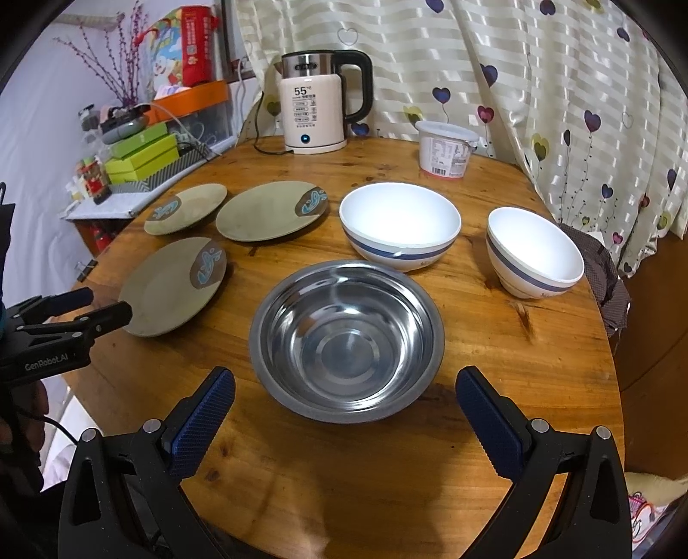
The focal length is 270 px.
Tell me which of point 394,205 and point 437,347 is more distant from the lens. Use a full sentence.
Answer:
Of the two, point 394,205 and point 437,347, the farther is point 394,205.
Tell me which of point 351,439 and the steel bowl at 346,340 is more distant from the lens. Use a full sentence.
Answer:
Of the two, point 351,439 and the steel bowl at 346,340, the farther is the steel bowl at 346,340.
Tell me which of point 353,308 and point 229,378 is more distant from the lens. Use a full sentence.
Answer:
Of the two, point 353,308 and point 229,378, the farther is point 353,308.
